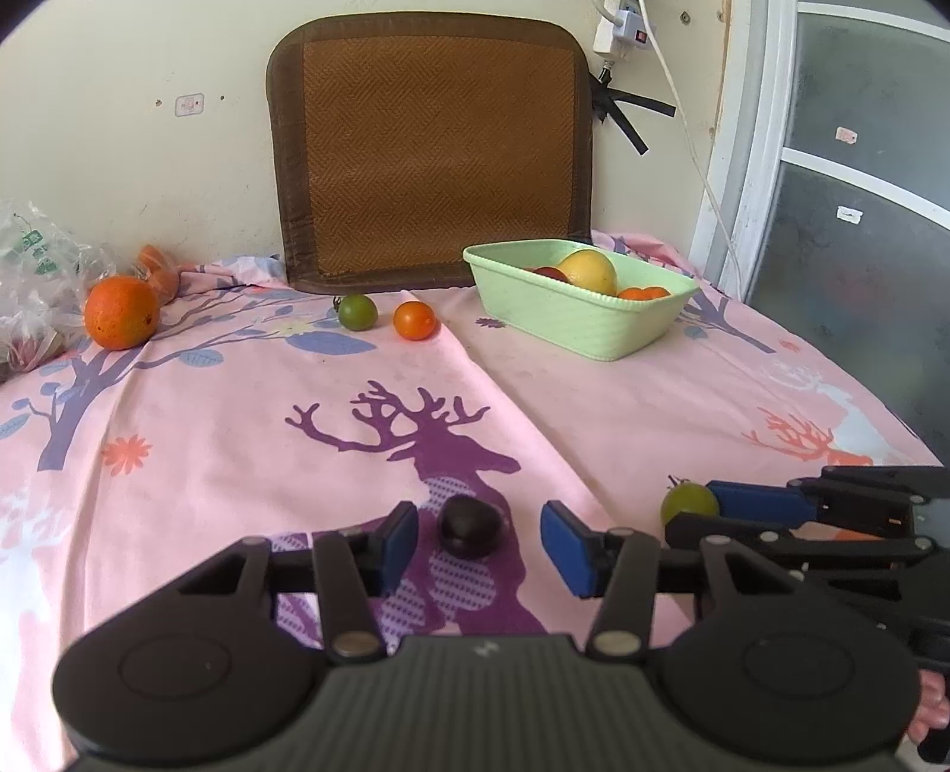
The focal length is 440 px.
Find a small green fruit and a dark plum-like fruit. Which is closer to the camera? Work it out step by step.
Small green fruit: pixel (358, 312), depth ~ 31.2 cm
Dark plum-like fruit: pixel (471, 527), depth ~ 15.5 cm
Compare the depths: 15.5 < 31.2
Closer: dark plum-like fruit
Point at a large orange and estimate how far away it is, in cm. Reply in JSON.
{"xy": [120, 319], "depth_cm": 25.0}
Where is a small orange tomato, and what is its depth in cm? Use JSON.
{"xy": [414, 321], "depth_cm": 30.4}
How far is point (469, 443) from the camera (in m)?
0.223
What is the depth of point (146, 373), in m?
0.242
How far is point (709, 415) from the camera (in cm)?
27.1
